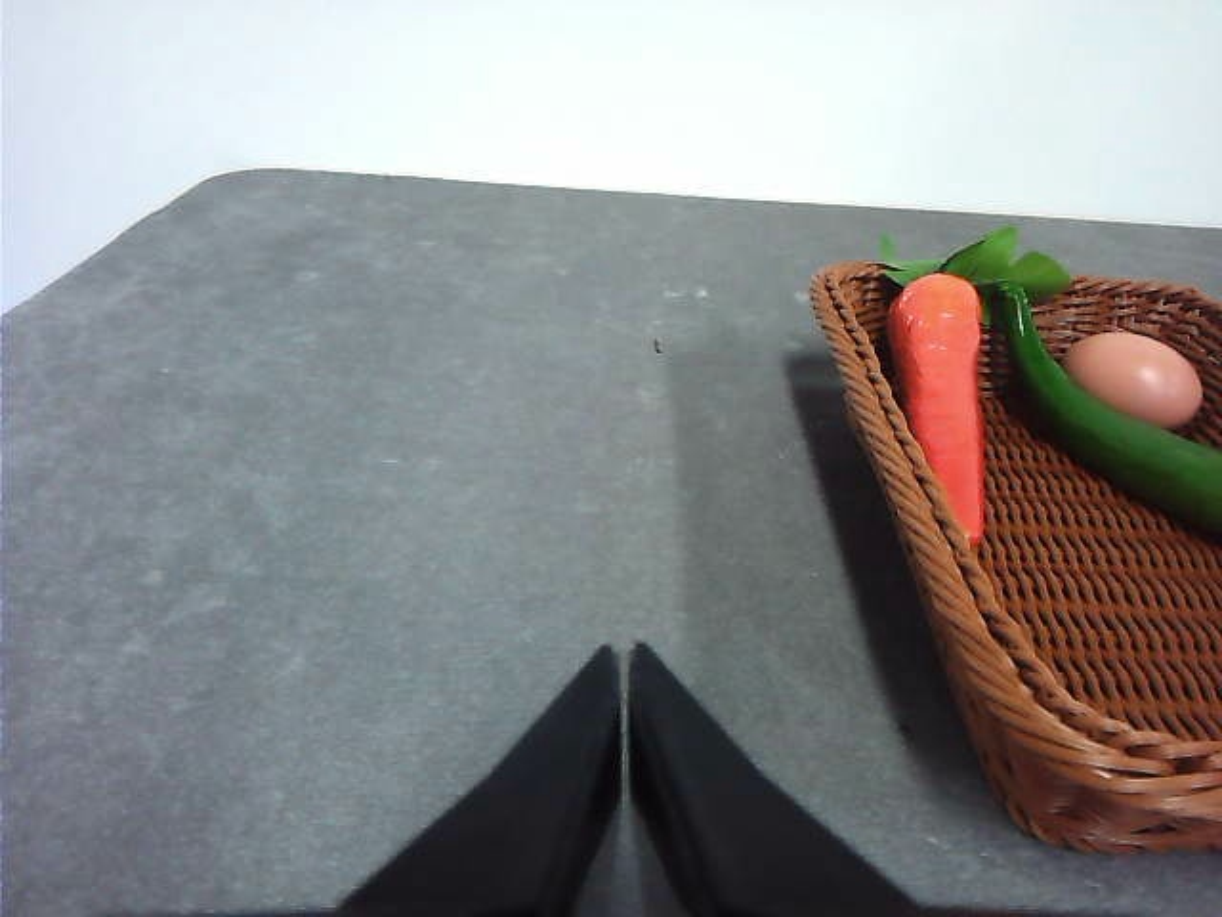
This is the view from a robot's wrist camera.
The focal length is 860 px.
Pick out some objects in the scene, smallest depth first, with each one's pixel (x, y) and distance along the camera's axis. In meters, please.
- brown wicker basket: [1079, 644]; 0.287 m
- green cucumber: [1177, 474]; 0.337 m
- red carrot: [934, 323]; 0.368 m
- brown egg: [1140, 377]; 0.379 m

